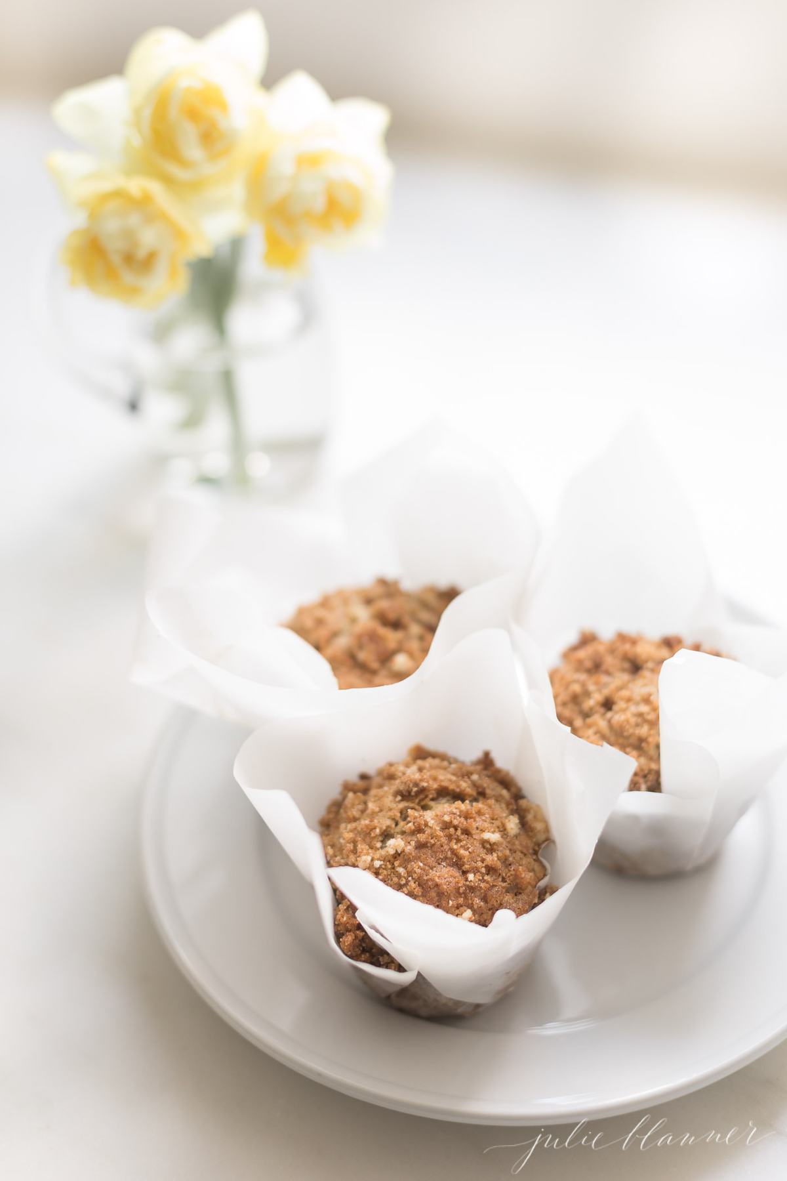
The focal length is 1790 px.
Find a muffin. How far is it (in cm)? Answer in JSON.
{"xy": [435, 841], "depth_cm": 49.6}
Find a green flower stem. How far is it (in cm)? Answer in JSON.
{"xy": [217, 308], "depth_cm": 63.8}
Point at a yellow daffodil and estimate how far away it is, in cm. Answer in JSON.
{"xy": [181, 115], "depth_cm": 55.6}
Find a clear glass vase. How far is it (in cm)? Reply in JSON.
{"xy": [212, 370], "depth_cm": 65.5}
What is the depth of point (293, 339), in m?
0.668
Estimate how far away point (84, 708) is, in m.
0.617
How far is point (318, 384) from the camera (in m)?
0.691
